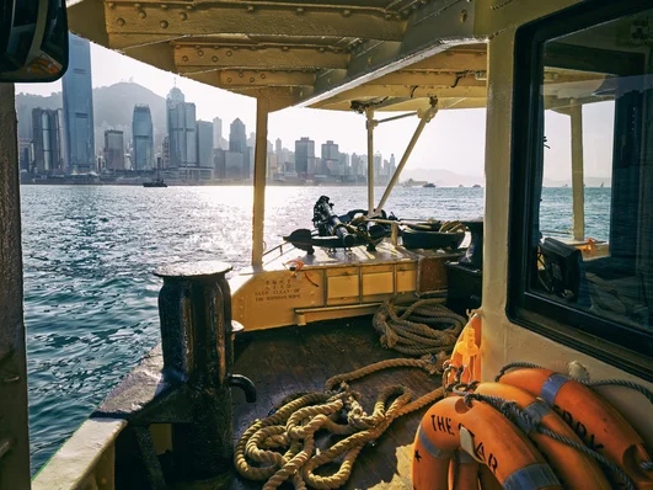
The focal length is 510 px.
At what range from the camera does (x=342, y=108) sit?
7.83 metres

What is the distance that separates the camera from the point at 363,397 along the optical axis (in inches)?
162

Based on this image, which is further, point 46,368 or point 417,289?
point 46,368

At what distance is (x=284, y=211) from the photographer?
246ft

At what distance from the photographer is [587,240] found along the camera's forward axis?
1.89 meters

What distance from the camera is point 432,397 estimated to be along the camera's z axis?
386 centimetres

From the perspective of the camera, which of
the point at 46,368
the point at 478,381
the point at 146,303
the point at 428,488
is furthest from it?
the point at 146,303

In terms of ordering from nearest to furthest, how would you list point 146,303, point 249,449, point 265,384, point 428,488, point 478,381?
point 428,488 < point 478,381 < point 249,449 < point 265,384 < point 146,303

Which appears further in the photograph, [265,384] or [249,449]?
[265,384]

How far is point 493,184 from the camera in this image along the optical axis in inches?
90.8

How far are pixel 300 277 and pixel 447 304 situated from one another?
1757 mm

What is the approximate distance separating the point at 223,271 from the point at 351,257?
3523 mm

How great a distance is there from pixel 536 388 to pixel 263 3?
8.76 feet

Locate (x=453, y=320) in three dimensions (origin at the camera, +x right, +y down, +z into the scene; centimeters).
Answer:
(134, 80, 541)

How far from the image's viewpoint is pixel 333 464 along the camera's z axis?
317cm

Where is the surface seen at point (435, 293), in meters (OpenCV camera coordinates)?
(1.34, 0.60, 6.25)

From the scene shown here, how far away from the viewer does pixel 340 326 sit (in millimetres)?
5893

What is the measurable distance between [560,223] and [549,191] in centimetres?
14

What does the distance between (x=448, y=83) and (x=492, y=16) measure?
3.42 m

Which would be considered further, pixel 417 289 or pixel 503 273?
pixel 417 289

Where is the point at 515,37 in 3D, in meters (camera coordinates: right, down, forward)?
(0.79, -0.86, 2.13)

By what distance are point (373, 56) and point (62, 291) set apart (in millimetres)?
15646

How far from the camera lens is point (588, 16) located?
1764mm
